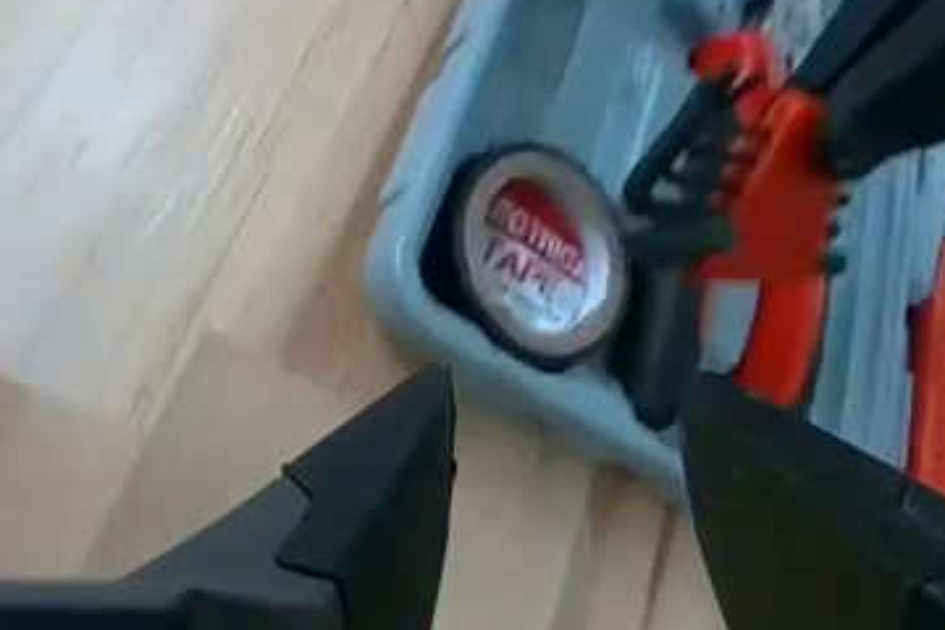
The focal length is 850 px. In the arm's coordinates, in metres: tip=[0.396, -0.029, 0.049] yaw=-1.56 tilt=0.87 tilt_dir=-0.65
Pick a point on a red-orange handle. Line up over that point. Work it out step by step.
Red-orange handle: pixel (773, 206)
Going straight down, the gripper lands at: (367, 434)
Gap right in the picture: about 0.048 m
Gap up in the picture: about 0.036 m
Picture right, in the arm's axes = (cos(yaw), sin(yaw)) = (cos(-1.56), sin(-1.56)) = (0.011, -1.000)
Picture up, in the arm's axes = (-sin(yaw), cos(yaw)) = (1.000, 0.011)
Move = gap right * picture right + gap up * picture up = 0.048 * (0.011, -1.000) + 0.036 * (1.000, 0.011) = (0.037, -0.048) m
Goal = tip + move = (0.396, -0.029) + (0.037, -0.048) = (0.433, -0.077) m
Distance to move = sqrt(0.037^2 + (-0.048)^2) = 0.061 m
Lined up before the move (within 0.02 m)? 0.061 >= 0.02, so no
